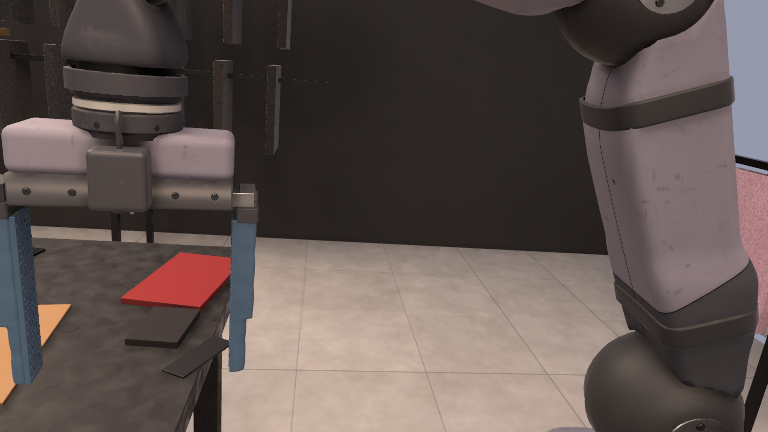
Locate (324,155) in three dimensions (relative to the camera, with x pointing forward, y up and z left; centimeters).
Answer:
(387.5, 45.5, 44.7)

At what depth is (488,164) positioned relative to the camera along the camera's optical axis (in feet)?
13.256

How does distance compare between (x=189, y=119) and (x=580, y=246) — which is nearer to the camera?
(x=189, y=119)

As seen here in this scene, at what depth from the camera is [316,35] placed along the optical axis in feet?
11.907

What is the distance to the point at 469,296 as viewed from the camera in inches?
129.66

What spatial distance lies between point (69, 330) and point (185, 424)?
363 mm

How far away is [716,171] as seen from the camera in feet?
1.011

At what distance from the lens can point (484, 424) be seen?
2.090 metres

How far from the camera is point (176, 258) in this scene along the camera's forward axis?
4.525ft

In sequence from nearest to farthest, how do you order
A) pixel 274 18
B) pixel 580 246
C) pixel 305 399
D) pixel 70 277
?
pixel 70 277 < pixel 305 399 < pixel 274 18 < pixel 580 246

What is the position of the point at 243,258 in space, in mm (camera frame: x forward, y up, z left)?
(365, -30, 99)

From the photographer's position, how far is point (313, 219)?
4.007m

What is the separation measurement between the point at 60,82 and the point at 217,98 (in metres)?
0.873

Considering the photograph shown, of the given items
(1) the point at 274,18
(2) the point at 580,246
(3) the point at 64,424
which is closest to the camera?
(3) the point at 64,424

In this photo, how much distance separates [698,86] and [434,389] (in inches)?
85.29

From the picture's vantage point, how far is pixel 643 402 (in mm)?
355

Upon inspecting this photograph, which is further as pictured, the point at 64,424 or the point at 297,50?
the point at 297,50

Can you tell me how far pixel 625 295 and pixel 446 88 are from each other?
11.832 ft

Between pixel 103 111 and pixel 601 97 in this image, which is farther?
pixel 601 97

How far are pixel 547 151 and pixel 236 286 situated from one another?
3.989 m

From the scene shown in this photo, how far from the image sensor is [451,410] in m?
2.157

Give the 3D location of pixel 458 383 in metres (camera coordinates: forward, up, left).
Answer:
(2.351, -0.764, -0.340)

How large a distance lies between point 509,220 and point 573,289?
835 millimetres
